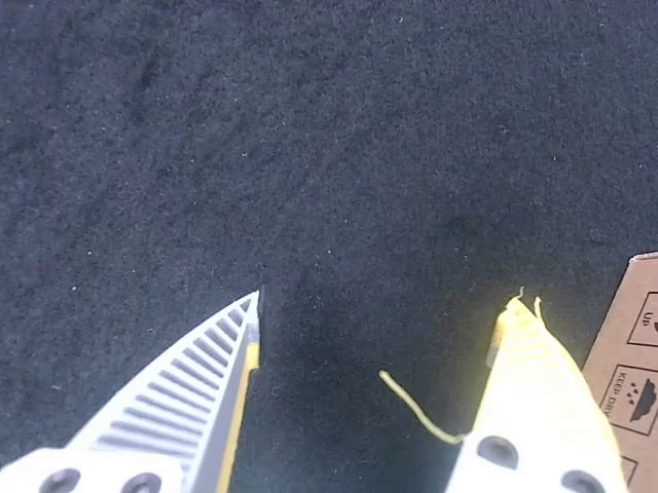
Prompt: Camera-wise, pixel column 361, row 365 or pixel column 635, row 115, which is closer?
Response: Looks like pixel column 361, row 365.

Prompt: What distance separates pixel column 453, row 346 from pixel column 635, row 115?
Response: 130 millimeters

Prompt: please estimate depth for pixel column 60, row 104
Response: About 154 millimeters.

